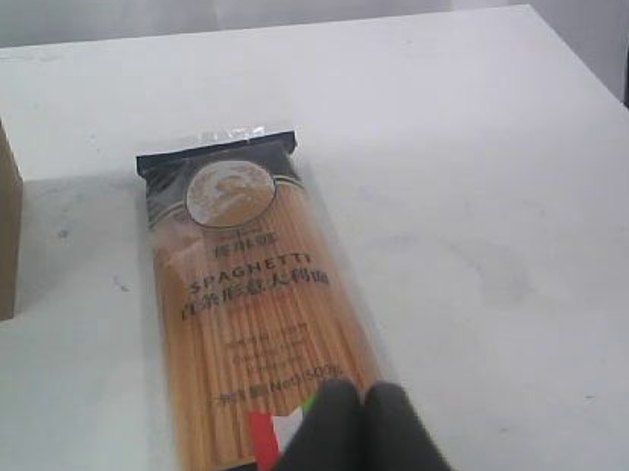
(1) My fingers vs the spaghetti packet: how far apart, left to right?
1) left 0.05 m
2) right 0.05 m
Solution: 1) left 0.05 m
(2) How far does the hand have to reach forward to get level with the spaghetti packet?
1) 0.20 m
2) 0.33 m
Solution: 1) 0.20 m
